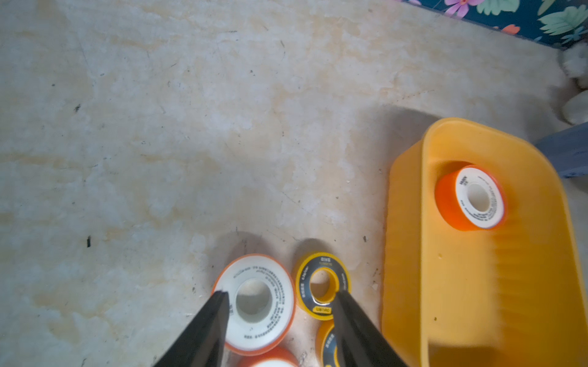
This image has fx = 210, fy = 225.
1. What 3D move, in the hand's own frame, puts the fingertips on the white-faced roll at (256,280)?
left by 2.8 centimeters, down by 7.6 centimeters, forward by 7.2 centimeters
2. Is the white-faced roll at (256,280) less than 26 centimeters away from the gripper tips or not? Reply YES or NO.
YES
